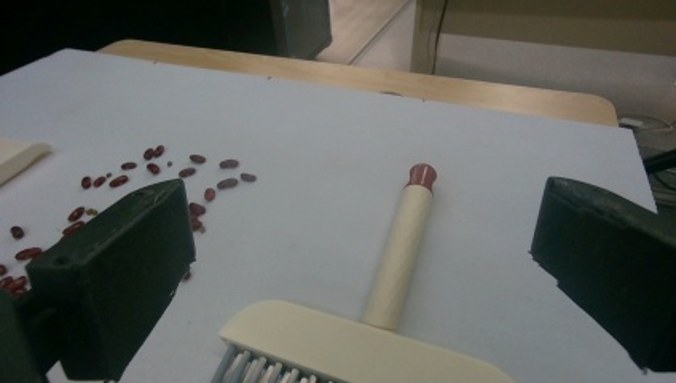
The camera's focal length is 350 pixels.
Prompt: Check if the beans at [153, 168] is closer to camera than pixel [512, 264]. True or false?
Response: false

Prompt: Is the separation between the brush at [391, 272] and the camera under 9 centimeters? True or false?
Response: false

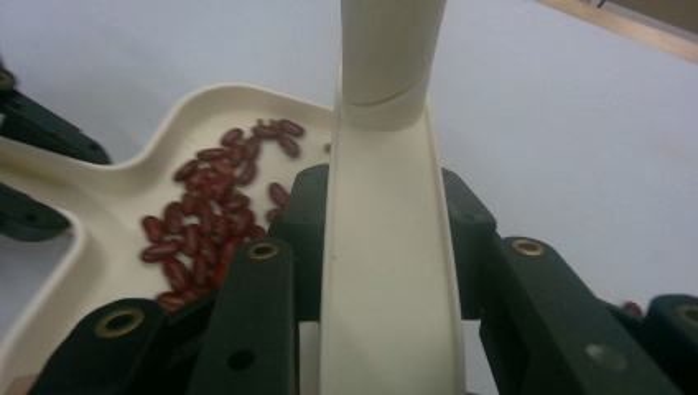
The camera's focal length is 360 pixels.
Prompt: Check if the small brush at [387, 206] is closer to camera than pixel [66, 175]. True or false?
Response: true

Prompt: Is the separation between pixel [318, 152] and the camera under 47 centimeters? True or false?
Response: true

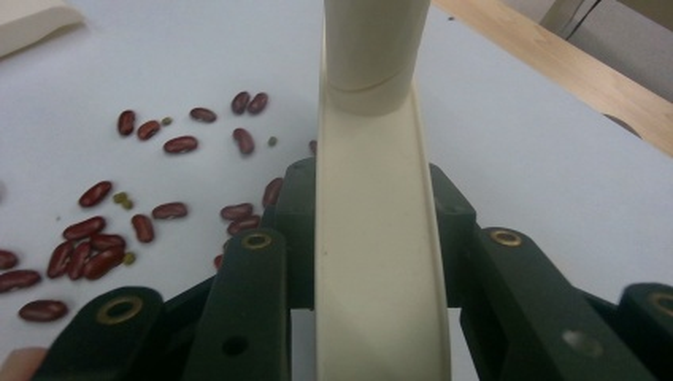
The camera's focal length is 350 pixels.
Prompt: Check if pixel [46, 143] is closer to camera than pixel [492, 296]. True or false?
Response: false

Prompt: Is the separation between the brush at [373, 230] and the camera under 15 centimeters? True or false?
Response: true

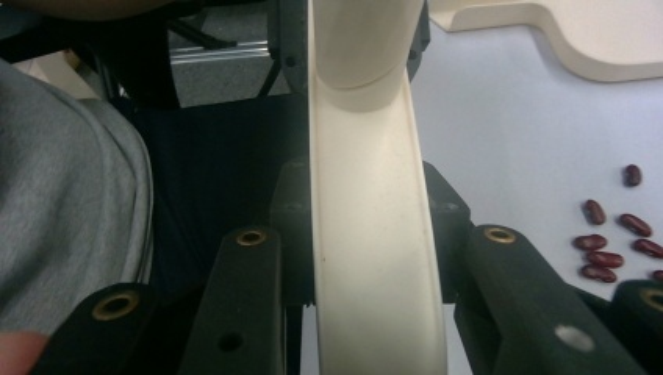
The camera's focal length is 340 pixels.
Prompt: Check if pixel [143, 288] is closer to camera than the grey sleeve at [71, 203]. True or false?
Response: true

Prompt: Is the separation between pixel [447, 275] and the camera under 10 centimeters? True or false?
Response: true

